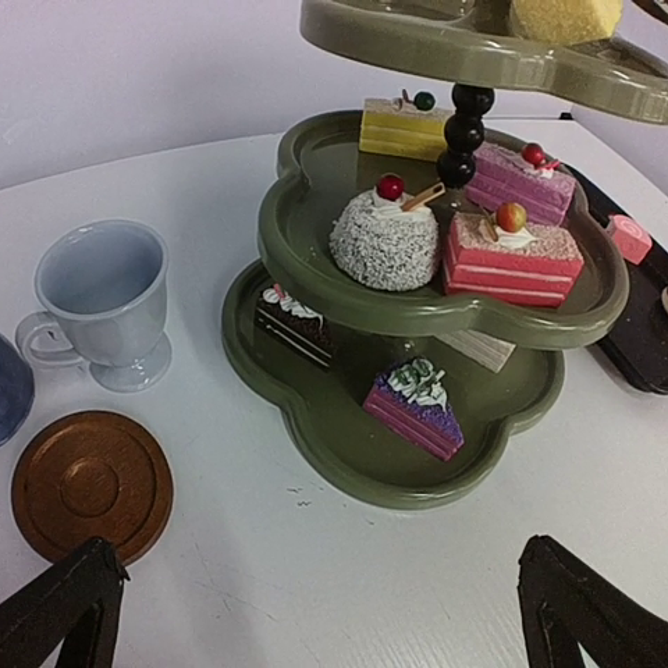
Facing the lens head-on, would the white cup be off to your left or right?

right

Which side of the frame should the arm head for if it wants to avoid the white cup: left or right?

right

